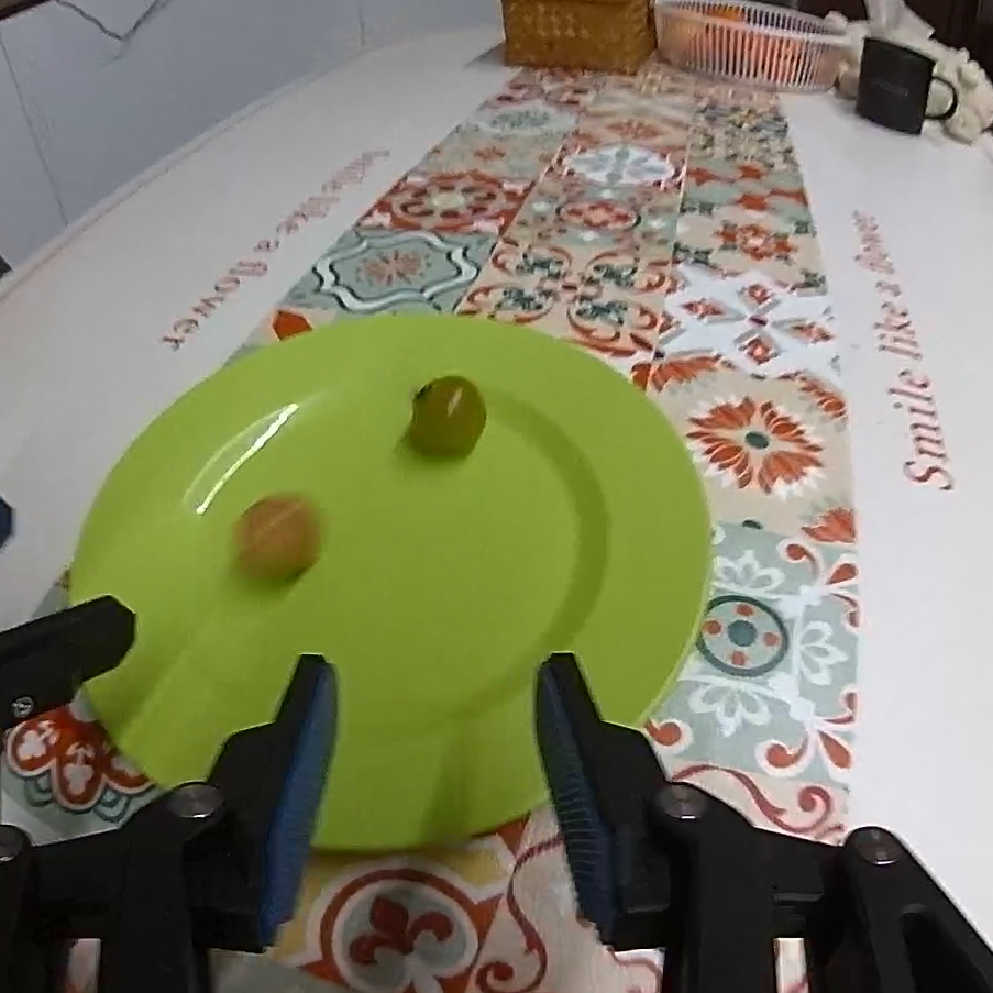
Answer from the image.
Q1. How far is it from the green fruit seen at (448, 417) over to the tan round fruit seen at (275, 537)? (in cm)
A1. 7.5

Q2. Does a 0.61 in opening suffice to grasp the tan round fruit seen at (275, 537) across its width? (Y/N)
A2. N.

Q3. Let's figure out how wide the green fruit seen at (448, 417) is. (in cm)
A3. 2.7

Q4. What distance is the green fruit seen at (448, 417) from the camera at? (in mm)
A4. 241

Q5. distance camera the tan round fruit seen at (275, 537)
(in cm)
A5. 21.4

